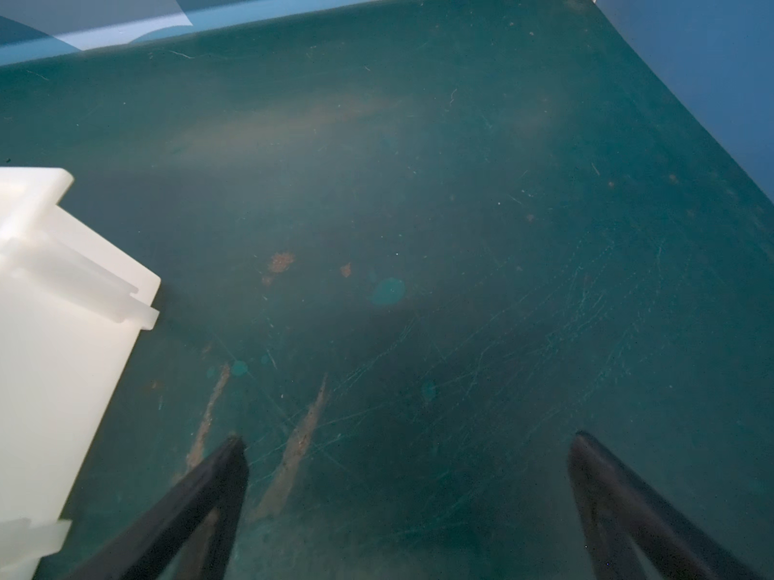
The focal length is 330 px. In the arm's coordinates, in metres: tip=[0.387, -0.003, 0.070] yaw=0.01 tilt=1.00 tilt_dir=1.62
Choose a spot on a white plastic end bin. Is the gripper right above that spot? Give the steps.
White plastic end bin: at (41, 297)
Spot straight below the gripper: (404, 474)
Offset right in the image ≈ -0.144 m
Offset up in the image ≈ 0.053 m
Image right, in the arm's axes = (cos(yaw), sin(yaw)) = (cos(0.01), sin(0.01)) = (1.000, 0.010)
Image up, in the arm's axes = (-sin(yaw), cos(yaw)) = (-0.010, 1.000)
Move = offset right × image right + offset up × image up = -0.144 × (1.000, 0.010) + 0.053 × (-0.010, 1.000) = (-0.145, 0.052) m
Goal = tip + move = (0.387, -0.003) + (-0.145, 0.052) = (0.242, 0.049) m
Length of the move = √((-0.145)² + 0.052²) = 0.154 m
Lined up (within 0.02 m)? 0.154 ≥ 0.02, so no
